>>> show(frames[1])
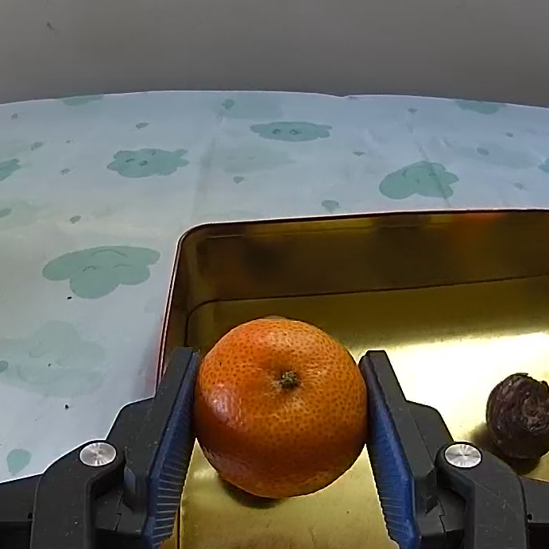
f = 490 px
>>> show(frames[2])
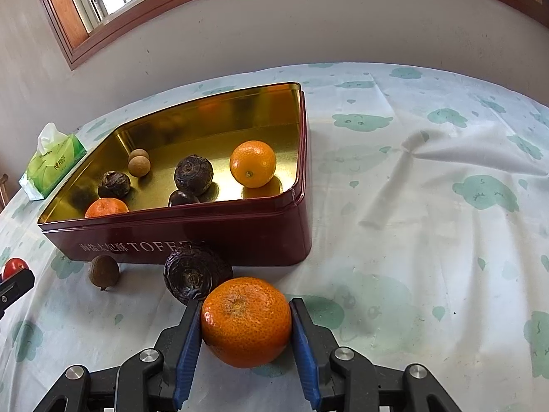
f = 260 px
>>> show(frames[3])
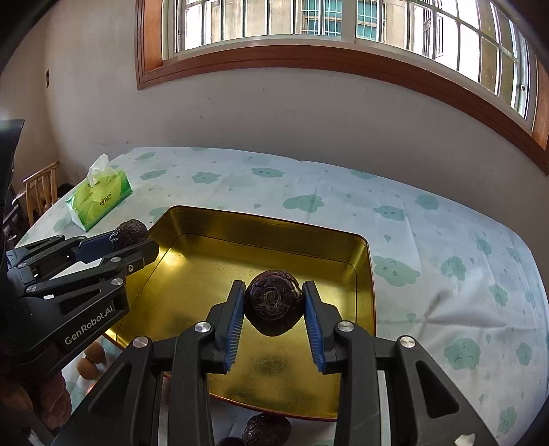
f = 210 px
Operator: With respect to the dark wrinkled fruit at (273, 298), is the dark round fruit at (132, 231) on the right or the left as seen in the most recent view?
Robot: left
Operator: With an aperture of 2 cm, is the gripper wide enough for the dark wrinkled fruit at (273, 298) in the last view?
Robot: Nope
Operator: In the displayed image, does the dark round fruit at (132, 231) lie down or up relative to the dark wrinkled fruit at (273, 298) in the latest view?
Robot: up
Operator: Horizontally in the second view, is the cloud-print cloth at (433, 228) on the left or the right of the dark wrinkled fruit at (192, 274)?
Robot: right
